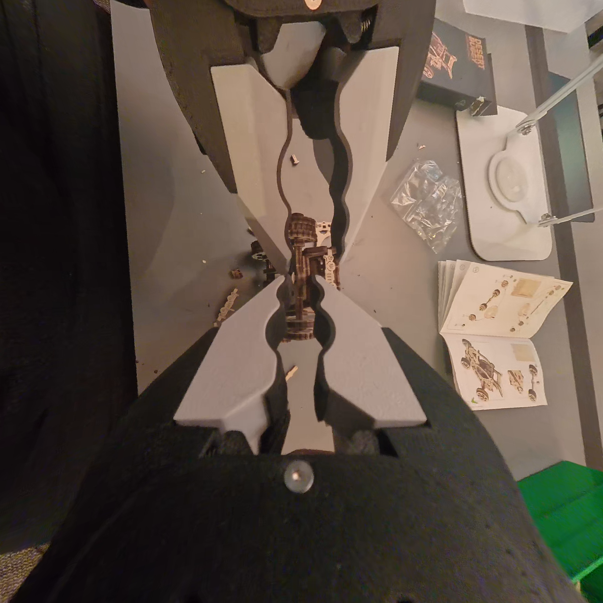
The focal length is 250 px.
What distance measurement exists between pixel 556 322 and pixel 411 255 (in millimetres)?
279

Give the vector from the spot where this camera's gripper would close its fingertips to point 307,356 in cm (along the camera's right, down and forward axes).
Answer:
(0.5, 6.9, 9.7)

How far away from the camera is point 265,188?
112 mm

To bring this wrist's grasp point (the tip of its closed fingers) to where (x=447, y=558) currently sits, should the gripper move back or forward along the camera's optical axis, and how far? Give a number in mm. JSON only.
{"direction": "back", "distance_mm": 112}

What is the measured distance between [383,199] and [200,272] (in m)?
0.22

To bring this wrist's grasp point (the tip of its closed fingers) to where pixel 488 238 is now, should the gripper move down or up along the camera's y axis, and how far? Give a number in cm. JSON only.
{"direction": "up", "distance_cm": 7.0}

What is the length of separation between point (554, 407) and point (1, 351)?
0.59 m

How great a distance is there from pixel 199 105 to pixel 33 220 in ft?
0.56

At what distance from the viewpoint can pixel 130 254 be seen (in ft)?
0.68

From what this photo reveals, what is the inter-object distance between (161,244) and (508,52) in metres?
0.58

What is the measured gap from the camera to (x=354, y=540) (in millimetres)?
42

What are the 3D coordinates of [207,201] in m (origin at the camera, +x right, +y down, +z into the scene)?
(-0.086, -0.091, 0.230)

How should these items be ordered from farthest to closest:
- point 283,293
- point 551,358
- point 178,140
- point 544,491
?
point 551,358
point 544,491
point 178,140
point 283,293

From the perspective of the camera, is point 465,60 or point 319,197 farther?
point 465,60

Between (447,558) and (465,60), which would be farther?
(465,60)

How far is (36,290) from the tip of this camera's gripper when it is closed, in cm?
17.8

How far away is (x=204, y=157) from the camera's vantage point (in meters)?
0.23

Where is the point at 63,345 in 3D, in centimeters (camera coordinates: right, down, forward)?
(-17.4, 3.3, 18.5)

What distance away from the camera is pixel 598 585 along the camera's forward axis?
1.100 feet

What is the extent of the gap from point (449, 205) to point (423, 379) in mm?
302

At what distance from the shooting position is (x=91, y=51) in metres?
0.21

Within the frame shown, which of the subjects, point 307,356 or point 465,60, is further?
point 465,60

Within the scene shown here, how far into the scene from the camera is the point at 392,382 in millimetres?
74

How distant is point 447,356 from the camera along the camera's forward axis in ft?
1.01

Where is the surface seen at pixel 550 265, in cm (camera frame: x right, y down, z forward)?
(38.0, -5.4, 38.6)

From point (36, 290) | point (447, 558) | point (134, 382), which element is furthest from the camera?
point (134, 382)

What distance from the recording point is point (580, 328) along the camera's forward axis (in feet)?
1.31
